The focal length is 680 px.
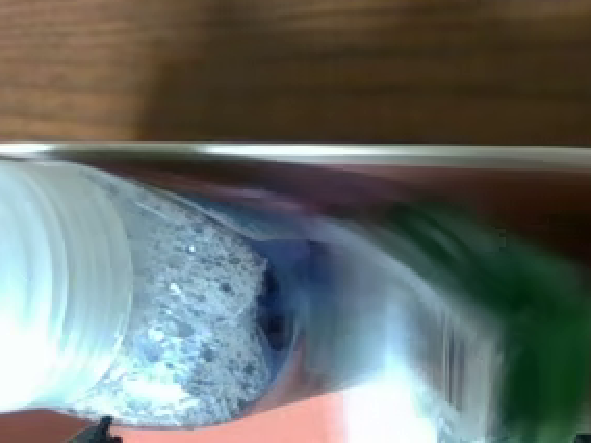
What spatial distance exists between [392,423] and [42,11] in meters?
0.23

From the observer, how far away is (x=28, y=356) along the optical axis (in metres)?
0.10

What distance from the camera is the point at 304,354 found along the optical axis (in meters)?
0.14

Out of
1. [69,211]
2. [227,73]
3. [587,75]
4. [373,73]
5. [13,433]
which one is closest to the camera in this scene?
[69,211]

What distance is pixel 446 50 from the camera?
20.5 centimetres

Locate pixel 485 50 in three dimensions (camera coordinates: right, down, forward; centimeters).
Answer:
(5.7, -5.1, 19.9)

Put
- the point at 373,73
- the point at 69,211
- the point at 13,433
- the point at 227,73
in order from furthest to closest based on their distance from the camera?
the point at 13,433
the point at 227,73
the point at 373,73
the point at 69,211

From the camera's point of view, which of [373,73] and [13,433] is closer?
[373,73]

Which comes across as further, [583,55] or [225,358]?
[583,55]

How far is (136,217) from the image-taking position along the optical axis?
115mm

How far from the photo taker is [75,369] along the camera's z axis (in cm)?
10.7

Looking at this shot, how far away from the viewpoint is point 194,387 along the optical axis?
4.47 inches

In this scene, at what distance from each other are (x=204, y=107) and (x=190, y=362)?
0.15 meters

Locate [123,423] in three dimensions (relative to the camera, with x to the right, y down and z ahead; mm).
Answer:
(-29, 35, 118)

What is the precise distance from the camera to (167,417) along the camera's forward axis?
116 millimetres

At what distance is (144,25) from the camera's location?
268mm

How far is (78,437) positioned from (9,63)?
0.26 m

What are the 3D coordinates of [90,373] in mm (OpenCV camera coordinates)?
(-32, 24, 109)

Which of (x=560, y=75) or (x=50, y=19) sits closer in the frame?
(x=560, y=75)

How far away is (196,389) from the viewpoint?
114 millimetres

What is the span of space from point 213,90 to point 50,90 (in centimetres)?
8.5

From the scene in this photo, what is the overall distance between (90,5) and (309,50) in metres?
0.11

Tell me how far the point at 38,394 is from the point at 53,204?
2.9 cm
